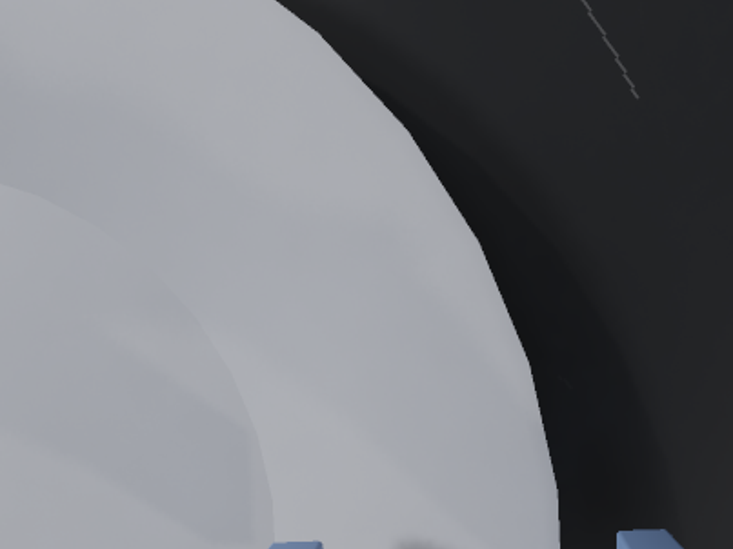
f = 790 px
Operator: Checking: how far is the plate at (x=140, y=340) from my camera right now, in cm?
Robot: Depth: 16.2 centimetres.
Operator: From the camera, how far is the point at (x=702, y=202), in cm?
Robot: It's roughly 14.6 centimetres from the lens.
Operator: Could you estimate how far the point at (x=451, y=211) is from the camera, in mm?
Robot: Maybe 135 millimetres.
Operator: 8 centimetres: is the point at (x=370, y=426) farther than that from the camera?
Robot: Yes.
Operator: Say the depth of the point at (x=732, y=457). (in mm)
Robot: It's 147 millimetres away.
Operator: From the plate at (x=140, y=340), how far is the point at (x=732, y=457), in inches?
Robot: They're about 4.7 inches apart.
